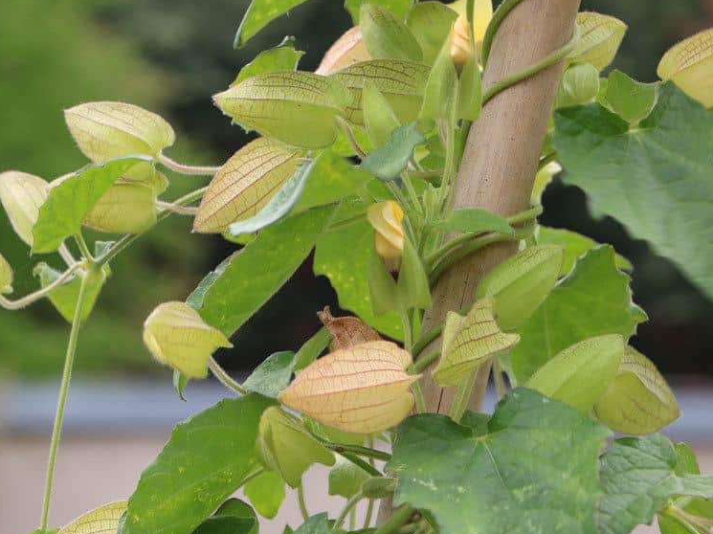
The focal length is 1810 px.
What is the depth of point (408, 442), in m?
0.286
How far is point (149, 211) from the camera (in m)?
0.313
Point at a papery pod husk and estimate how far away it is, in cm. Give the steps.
Pixel: (355, 388)
Opposite edges: (279, 399), (417, 378)
Span in pixels = sqrt((417 - 279)^2 + (399 - 378)^2) = 140 px
Actual span: about 2.2 cm
Distance from the camera = focal length * actual span / span in pixels = 1810 * 2.2 / 140 = 28.4 cm
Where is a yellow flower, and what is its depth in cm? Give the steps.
Pixel: (388, 232)
Opposite edges: (383, 202), (394, 270)
Span in pixels = sqrt((394 - 383)^2 + (270 - 202)^2) = 69 px
Actual span: about 1.1 cm
Distance from the camera = focal length * actual span / span in pixels = 1810 * 1.1 / 69 = 28.9 cm
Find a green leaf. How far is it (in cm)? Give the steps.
Pixel: (577, 312)
Opposite edges: (512, 366), (624, 274)
Span in pixels = sqrt((624 - 512)^2 + (366 - 274)^2) = 145 px
Actual span: about 2.7 cm
Distance from the camera = focal length * actual span / span in pixels = 1810 * 2.7 / 145 = 33.7 cm
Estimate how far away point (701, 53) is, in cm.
30.6
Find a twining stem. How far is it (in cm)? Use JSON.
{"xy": [59, 411], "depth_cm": 31.6}
